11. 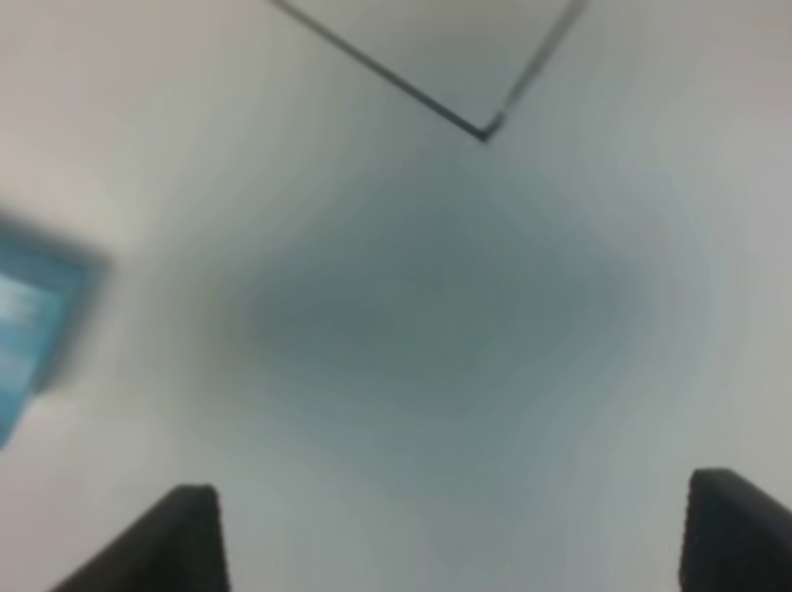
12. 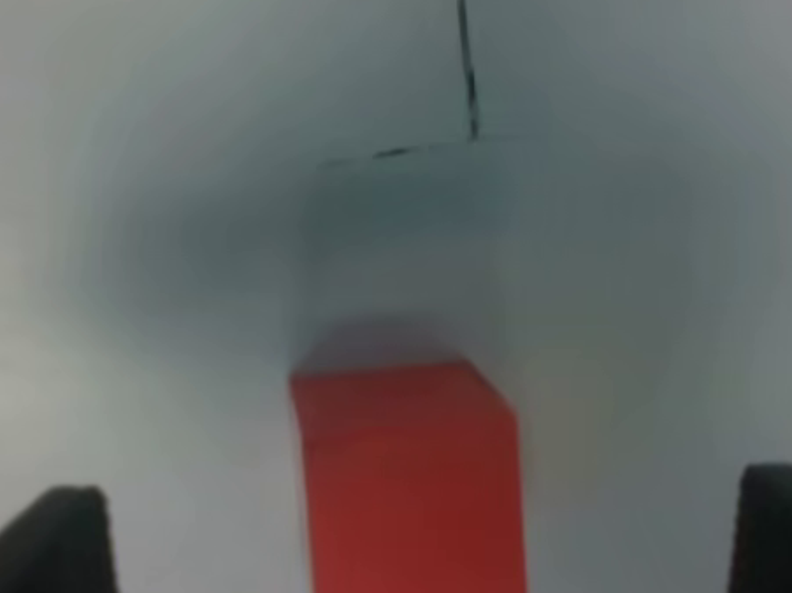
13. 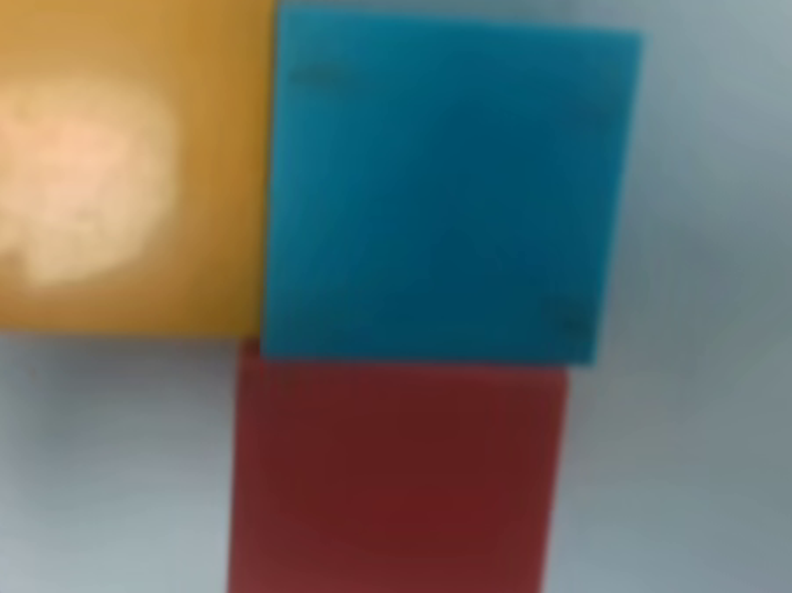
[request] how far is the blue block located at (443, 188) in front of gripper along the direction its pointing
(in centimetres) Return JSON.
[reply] {"answer_cm": 1.7}
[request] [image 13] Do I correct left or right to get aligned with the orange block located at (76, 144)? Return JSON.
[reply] {"answer": "left"}
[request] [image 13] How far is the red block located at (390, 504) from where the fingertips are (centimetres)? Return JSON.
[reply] {"answer_cm": 1.6}
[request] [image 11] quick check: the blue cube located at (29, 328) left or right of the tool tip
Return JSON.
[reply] {"answer": "left"}
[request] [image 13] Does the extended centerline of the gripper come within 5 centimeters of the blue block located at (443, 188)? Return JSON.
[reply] {"answer": true}
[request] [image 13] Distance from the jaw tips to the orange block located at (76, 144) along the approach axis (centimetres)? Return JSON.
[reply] {"answer_cm": 1.8}
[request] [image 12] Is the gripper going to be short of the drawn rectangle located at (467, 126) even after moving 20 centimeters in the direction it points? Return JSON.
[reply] {"answer": false}
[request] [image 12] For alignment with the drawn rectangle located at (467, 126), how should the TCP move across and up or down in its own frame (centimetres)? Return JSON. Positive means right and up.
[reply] {"right_cm": 1.7, "up_cm": 1.5}
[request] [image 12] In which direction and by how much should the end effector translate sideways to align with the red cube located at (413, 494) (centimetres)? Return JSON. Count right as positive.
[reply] {"right_cm": 0.4}
